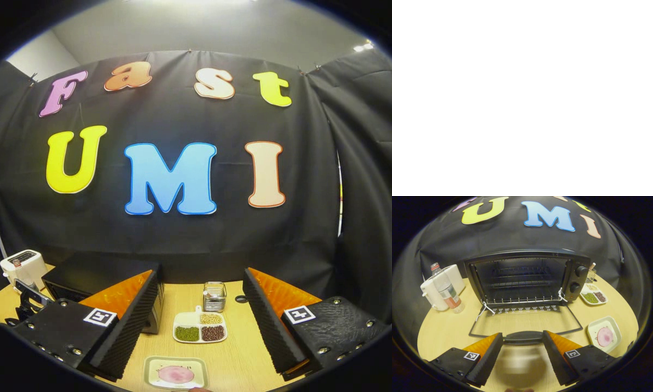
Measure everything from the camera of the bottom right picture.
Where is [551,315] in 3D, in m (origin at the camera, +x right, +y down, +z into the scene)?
(0.090, 0.074, 0.250)

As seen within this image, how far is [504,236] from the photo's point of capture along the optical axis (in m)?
0.403

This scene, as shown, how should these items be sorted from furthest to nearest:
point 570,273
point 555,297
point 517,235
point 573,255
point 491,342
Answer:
point 517,235
point 555,297
point 570,273
point 573,255
point 491,342

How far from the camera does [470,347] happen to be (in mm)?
77

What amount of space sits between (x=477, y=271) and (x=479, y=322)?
17.4cm

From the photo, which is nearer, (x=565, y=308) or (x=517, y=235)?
(x=565, y=308)

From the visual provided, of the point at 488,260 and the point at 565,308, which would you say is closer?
the point at 488,260

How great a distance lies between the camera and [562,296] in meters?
0.252

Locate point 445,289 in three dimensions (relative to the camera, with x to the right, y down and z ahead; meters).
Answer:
(-0.257, -0.018, 0.207)

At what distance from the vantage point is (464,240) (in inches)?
14.32

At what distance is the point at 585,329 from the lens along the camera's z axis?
0.621 feet

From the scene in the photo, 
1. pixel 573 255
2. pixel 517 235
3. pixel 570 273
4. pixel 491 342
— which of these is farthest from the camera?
pixel 517 235

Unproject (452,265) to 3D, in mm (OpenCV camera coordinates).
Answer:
(-377, -179, 333)

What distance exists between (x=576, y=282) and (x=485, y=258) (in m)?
0.255

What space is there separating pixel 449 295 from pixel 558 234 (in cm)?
67.3

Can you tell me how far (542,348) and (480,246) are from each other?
2.053 ft

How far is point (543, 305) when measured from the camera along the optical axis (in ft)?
0.945

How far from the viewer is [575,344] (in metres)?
0.080

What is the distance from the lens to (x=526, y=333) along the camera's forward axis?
7.81 inches

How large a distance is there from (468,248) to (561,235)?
2.005ft

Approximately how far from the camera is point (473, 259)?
173 millimetres

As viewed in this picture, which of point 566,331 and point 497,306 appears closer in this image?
point 566,331

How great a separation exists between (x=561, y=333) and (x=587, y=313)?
141mm
